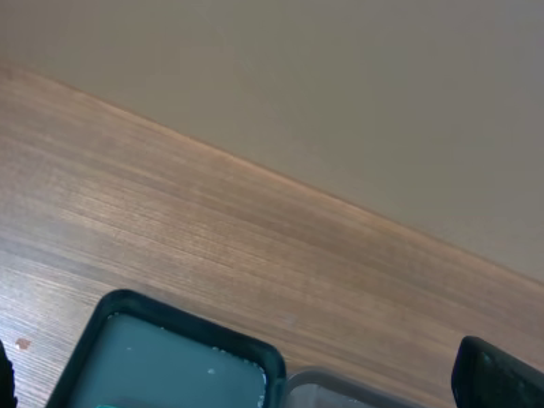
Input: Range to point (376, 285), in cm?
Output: 56.6 centimeters
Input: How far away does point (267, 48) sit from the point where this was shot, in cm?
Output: 50.9 centimeters
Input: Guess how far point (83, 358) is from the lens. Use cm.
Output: 38.4 centimeters
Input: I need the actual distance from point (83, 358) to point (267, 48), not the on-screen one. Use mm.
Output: 379 millimeters
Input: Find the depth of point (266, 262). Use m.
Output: 0.532 meters
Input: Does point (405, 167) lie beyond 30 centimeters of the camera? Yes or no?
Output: yes
